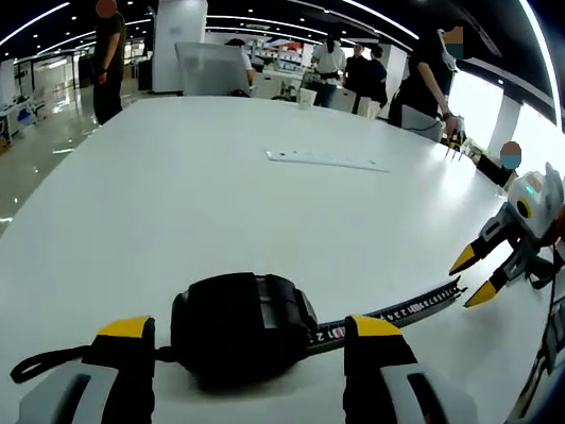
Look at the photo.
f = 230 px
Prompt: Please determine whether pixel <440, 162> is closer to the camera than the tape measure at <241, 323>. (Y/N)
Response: N

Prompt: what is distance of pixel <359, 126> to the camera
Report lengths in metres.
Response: 0.851 metres

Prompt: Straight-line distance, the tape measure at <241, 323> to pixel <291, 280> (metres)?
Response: 0.133 metres

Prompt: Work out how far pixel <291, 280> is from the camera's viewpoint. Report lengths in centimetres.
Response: 22.2 centimetres

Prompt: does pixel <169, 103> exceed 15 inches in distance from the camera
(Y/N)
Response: Y

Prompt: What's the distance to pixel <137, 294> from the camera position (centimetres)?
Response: 16.9 centimetres

